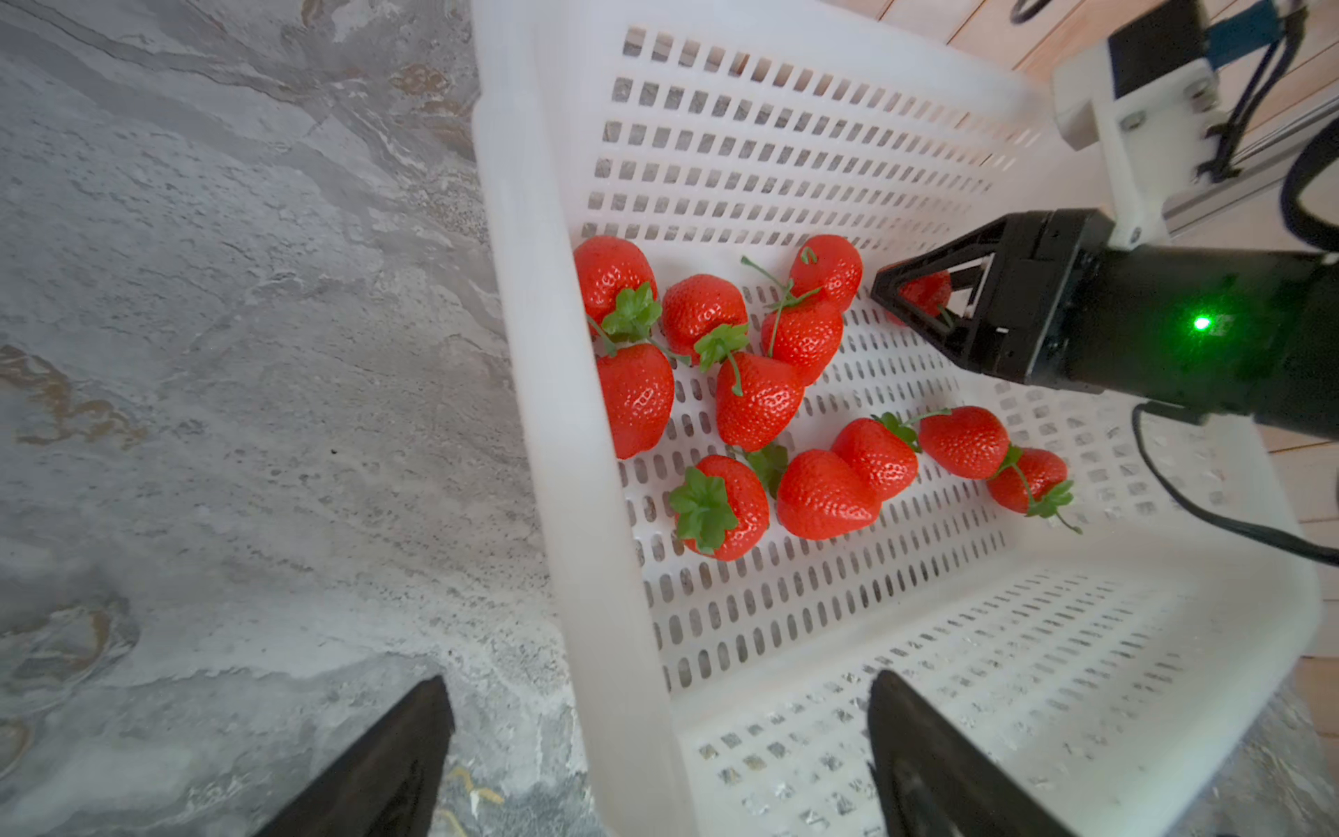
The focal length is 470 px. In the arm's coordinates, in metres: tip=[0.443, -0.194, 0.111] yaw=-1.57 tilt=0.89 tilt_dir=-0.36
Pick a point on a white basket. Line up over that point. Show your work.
White basket: pixel (704, 129)
Spot straight below the gripper: (658, 693)
Offset right in the image ≈ 0.026 m
Offset up in the image ≈ 0.173 m
Image right, in the arm's axes = (cos(yaw), sin(yaw)) = (cos(-1.57), sin(-1.57)) = (0.001, -1.000)
Image up, in the arm's axes = (-sin(yaw), cos(yaw)) = (1.000, 0.001)
Move = offset right × image right + offset up × image up = 0.026 × (0.001, -1.000) + 0.173 × (1.000, 0.001) = (0.173, -0.026) m
New position = tip + move = (0.443, -0.194) + (0.173, -0.026) = (0.616, -0.220) m
Length of the move = √(0.173² + (-0.026)²) = 0.175 m
Lined up before the move (within 0.02 m)? 0.175 ≥ 0.02, so no
